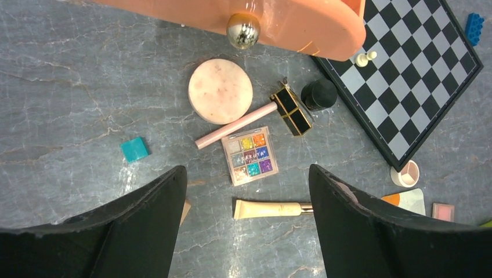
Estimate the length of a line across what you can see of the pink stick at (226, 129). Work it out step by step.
Physical size ≈ 12.9 cm
Edge pixels: (196, 145), (276, 104)
Apparent size = sqrt((276 - 196)^2 + (145 - 104)^2) = 90 px
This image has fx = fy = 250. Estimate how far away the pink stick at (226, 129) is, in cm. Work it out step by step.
Depth = focal length * physical size / apparent size = 250 * 12.9 / 90 = 35.8 cm
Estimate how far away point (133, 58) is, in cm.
32.2
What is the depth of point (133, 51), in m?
0.322
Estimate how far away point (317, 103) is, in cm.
36.7
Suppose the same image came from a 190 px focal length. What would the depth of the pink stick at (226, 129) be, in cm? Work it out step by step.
Depth = focal length * physical size / apparent size = 190 * 12.9 / 90 = 27.2 cm
